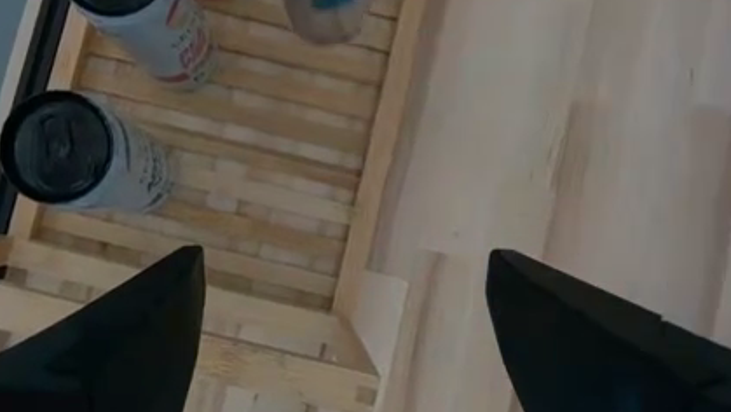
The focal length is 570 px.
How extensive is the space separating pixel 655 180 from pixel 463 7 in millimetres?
197

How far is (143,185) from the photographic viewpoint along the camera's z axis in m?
0.32

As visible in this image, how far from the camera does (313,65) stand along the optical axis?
42.1 cm

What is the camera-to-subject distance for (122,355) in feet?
0.21

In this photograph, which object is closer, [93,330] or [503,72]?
[93,330]

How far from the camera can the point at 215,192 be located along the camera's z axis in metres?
0.41

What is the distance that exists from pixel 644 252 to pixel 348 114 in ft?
0.81

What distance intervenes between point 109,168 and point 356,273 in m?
0.20

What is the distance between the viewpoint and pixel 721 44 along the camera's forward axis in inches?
18.18

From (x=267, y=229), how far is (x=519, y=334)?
0.33 metres

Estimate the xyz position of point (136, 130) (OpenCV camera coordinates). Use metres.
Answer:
(-0.127, -0.042, 0.300)

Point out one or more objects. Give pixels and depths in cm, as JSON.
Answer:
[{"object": "black-lidded can", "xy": [65, 149], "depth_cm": 25.0}]

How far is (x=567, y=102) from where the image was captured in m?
0.45

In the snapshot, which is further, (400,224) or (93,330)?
(400,224)

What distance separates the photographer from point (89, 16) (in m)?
0.26

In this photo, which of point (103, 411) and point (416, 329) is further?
point (416, 329)

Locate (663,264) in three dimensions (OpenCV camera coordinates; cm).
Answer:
(22.3, 4.3, 45.1)

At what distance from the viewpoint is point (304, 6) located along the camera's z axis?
0.28 metres
